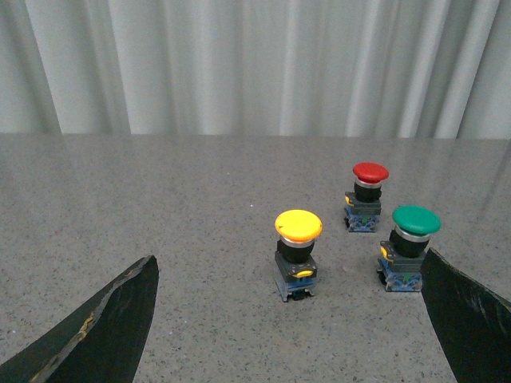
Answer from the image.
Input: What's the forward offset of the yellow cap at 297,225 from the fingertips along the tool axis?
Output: roughly 13.5 cm
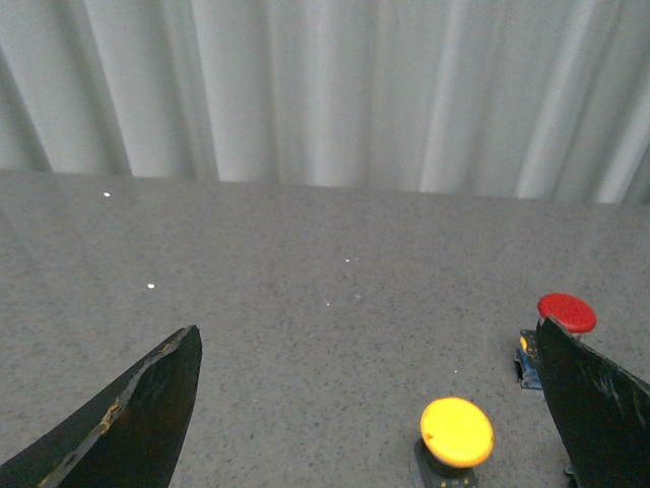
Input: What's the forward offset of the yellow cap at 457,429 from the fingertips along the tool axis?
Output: roughly 5.8 cm
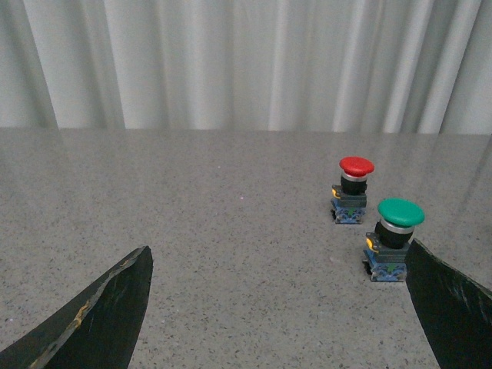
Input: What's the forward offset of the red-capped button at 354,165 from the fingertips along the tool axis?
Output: roughly 23.1 cm
